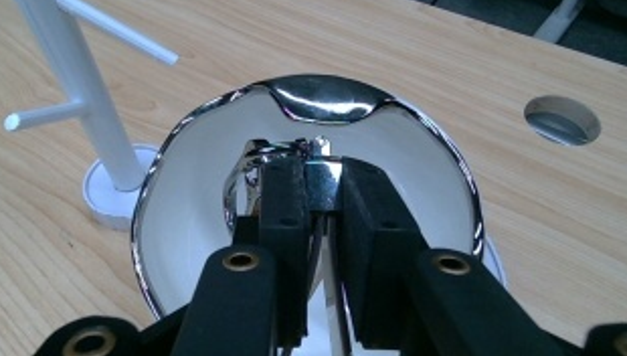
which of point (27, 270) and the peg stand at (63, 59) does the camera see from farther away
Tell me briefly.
That's point (27, 270).
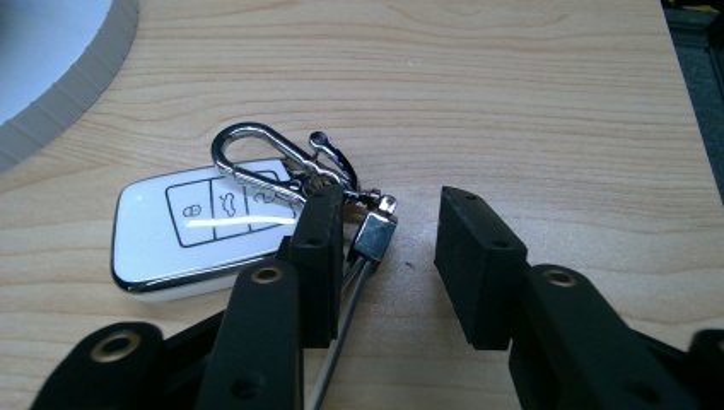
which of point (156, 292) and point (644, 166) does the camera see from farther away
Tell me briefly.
That's point (644, 166).
